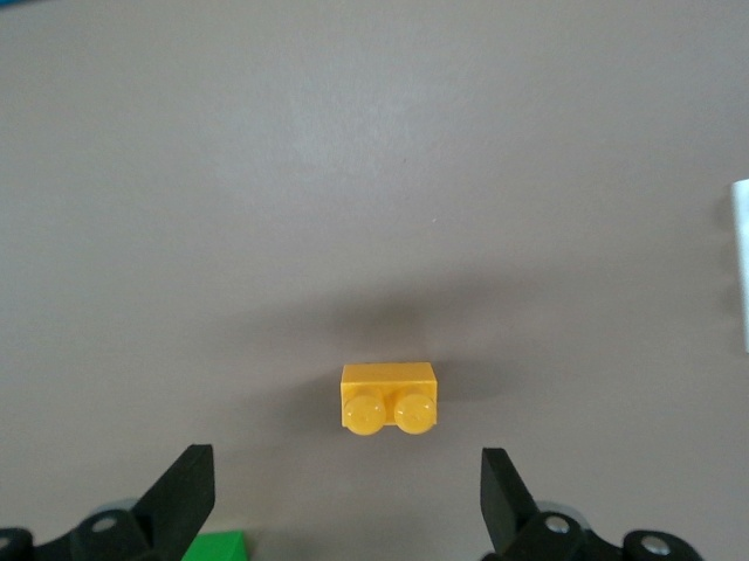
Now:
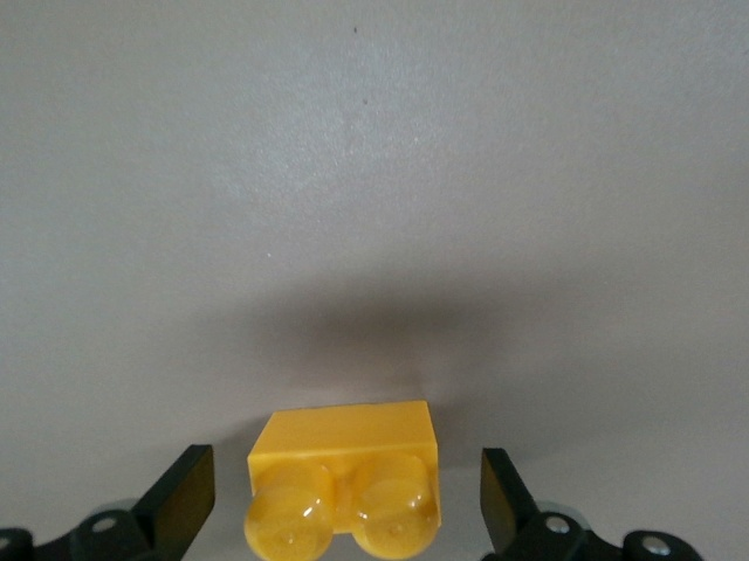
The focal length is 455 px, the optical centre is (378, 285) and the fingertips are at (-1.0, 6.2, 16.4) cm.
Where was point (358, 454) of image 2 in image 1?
[395, 384]
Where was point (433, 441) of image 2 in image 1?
[435, 380]
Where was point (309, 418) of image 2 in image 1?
[365, 368]
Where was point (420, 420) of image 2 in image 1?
[427, 371]
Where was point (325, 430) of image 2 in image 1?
[376, 374]
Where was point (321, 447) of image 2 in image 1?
[376, 380]
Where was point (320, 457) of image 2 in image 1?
[376, 385]
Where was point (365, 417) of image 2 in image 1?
[397, 369]
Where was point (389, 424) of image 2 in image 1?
[410, 373]
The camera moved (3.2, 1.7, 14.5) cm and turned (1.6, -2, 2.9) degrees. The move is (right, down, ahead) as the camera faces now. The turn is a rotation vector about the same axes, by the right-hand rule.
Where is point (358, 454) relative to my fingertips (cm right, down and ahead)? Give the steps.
Match in image 1: (395, 384)
Lens distortion: small
With the camera's turn undone = (395, 384) rotated by (-1.6, 2, -2.9) degrees = (416, 396)
Shift in x = 416 − 358 = 58 px
Pixels from centre = 416 − 378 = 38 px
Depth = (focal length × move right − pixels from centre × move ahead) ÷ shift = (455 × 3.2 − 38 × 14.5) ÷ 58 = (1456 − 551) ÷ 58 = 905 ÷ 58 = 15.6 cm
Right of the camera = (x − centre x) × depth ÷ focal length = (358 − 378) × 15.6 ÷ 455 = -0.7 cm
Down from the camera = (y − centre y) × depth ÷ focal length = (454 − 285) × 15.6 ÷ 455 = 5.8 cm
Offset = (right, down, depth) − fingertips = (-0.7, 5.8, 15.6) − (-1.0, 6.2, 16.4) = (0.3, -0.4, -0.8) cm
If I closed now, would that point be between the fingertips? yes
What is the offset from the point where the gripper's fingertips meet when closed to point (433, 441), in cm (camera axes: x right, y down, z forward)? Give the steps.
Match in image 1: (435, 380)
Lens distortion: small
With the camera's turn undone = (435, 380) rotated by (-1.6, 2, -2.9) degrees = (457, 390)
Shift in y = 390 − 441 = -51 px
Pixels from centre = 390 − 285 = 105 px
Depth = (focal length × move down − pixels from centre × move ahead) ÷ shift = (455 × 1.7 − 105 × 14.5) ÷ (-51) = (773.5 − 1522.5) ÷ (-51) = -749 ÷ (-51) = 14.7 cm
Right of the camera = (x − centre x) × depth ÷ focal length = (433 − 378) × 14.7 ÷ 455 = 1.8 cm
Down from the camera = (y − centre y) × depth ÷ focal length = (441 − 285) × 14.7 ÷ 455 = 5.0 cm
Offset = (right, down, depth) − fingertips = (1.8, 5.0, 14.7) − (-1.0, 6.2, 16.4) = (2.8, -1.2, -1.7) cm
If I closed now, would that point be between the fingertips? maybe
